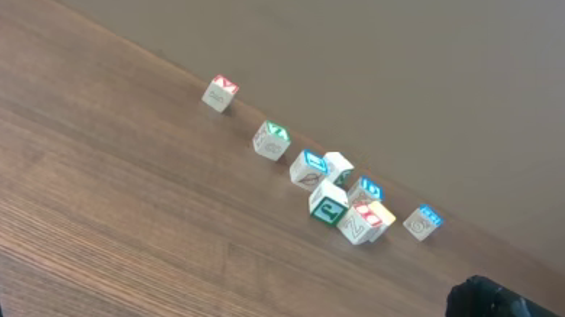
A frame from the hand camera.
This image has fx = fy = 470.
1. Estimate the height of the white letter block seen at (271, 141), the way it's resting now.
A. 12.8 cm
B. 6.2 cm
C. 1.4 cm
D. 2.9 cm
D.
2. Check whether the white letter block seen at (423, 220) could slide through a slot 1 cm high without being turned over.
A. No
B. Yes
A.
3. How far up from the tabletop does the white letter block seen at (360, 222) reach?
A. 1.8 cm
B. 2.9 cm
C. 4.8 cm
B.
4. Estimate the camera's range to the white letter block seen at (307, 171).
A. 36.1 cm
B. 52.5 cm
B.
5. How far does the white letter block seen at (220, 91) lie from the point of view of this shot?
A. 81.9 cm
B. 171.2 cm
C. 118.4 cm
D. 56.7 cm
D.
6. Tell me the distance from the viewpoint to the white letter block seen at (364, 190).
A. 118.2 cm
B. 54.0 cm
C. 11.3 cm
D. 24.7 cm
B.
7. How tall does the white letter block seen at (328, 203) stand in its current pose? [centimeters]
2.9 cm
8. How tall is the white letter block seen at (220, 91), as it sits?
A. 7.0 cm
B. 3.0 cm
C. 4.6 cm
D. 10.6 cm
B.
